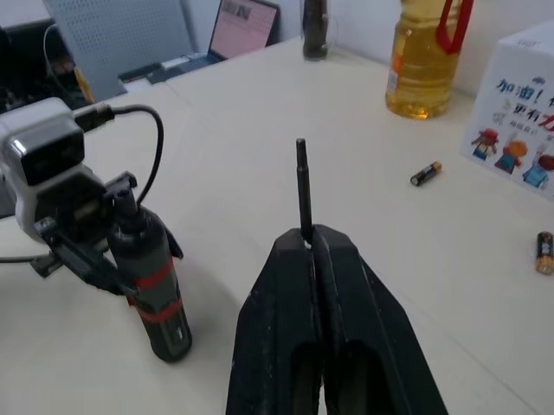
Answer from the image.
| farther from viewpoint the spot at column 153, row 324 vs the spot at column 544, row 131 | The spot at column 544, row 131 |
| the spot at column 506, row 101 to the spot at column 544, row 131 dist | 5.1cm |
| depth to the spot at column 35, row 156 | 19.3cm |
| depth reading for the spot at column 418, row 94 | 51.0cm |
